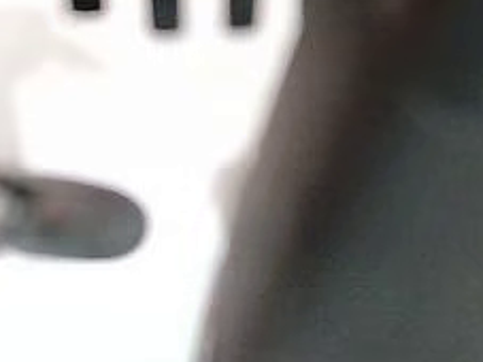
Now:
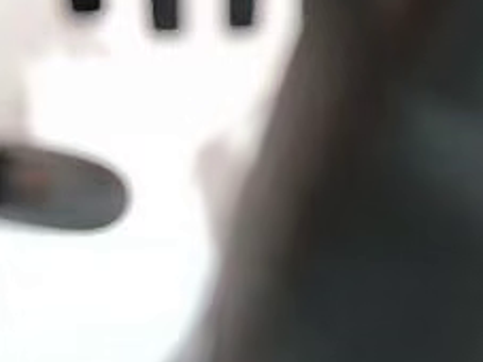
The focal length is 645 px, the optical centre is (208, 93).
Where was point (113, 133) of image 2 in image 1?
[128, 158]
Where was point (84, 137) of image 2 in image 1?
[99, 164]
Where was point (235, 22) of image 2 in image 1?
on the gripper
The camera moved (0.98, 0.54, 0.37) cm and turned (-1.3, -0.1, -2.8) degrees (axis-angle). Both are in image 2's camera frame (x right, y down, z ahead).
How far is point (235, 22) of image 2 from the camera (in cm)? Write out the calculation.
Match in image 1: it moves with the camera, so can't triangulate
Depth ~ 16.6 cm
